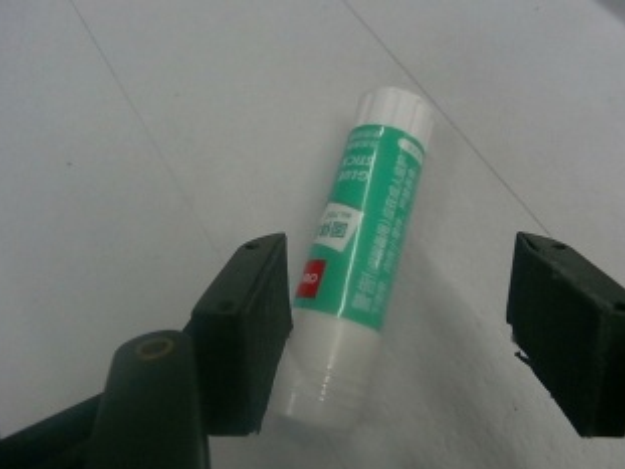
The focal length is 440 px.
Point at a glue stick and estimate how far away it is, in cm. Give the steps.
Position in the image: (342, 296)
Edges: (312, 424), (392, 89)
Size in pixels = sqrt((392 - 312)^2 + (424 - 89)^2) = 344 px
Actual size ≈ 9.4 cm
Depth = focal length * actual size / size in pixels = 440 * 9.4 / 344 = 12.0 cm
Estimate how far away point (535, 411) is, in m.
0.124
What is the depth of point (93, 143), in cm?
15.4
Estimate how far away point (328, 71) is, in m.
0.163
